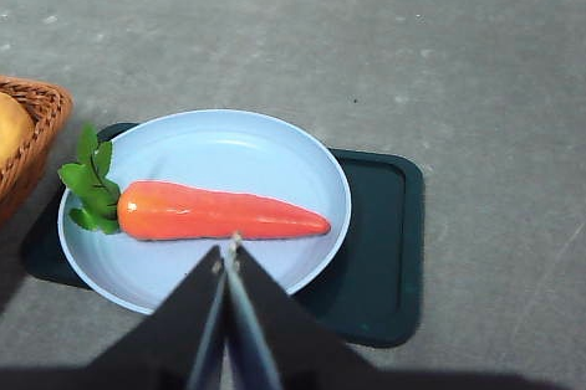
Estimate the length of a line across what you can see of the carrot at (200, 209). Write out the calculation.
Physical size ~ 12.3 cm
Endpoints: (117, 209), (305, 209)
Size in the image = 305 - 117 = 188 px
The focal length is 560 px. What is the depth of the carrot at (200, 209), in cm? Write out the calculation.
Depth = focal length * physical size / size in the image = 560 * 12.3 / 188 = 36.6 cm
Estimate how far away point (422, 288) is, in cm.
35.4
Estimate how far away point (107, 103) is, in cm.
52.6
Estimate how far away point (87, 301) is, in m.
0.363
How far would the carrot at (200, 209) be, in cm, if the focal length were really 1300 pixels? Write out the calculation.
Depth = focal length * physical size / size in the image = 1300 * 12.3 / 188 = 85.1 cm
